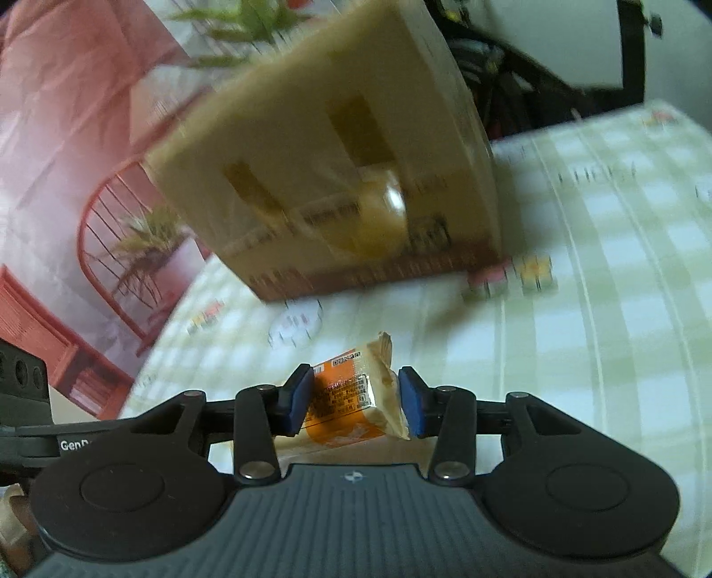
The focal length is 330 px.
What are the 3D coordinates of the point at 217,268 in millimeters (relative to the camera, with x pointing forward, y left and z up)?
(611, 264, 46)

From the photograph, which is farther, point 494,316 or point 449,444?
point 494,316

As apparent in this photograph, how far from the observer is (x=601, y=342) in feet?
0.543

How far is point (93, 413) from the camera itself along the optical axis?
2.178ft

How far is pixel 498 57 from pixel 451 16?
18.6 centimetres

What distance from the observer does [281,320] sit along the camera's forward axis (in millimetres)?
372

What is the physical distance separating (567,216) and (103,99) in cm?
83.6

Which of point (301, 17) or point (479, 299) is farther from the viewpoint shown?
point (301, 17)

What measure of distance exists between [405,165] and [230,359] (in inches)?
11.81

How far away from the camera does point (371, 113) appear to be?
0.184m

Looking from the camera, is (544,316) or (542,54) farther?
(542,54)

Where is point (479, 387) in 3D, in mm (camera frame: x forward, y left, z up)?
(199, -82, -62)

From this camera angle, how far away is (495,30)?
793mm

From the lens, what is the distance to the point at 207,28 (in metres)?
0.516

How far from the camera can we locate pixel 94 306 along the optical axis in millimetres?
611

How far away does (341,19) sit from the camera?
0.137 m

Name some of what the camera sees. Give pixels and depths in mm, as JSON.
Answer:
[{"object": "packet", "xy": [352, 400], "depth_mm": 121}]

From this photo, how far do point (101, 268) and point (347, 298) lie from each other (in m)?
0.635
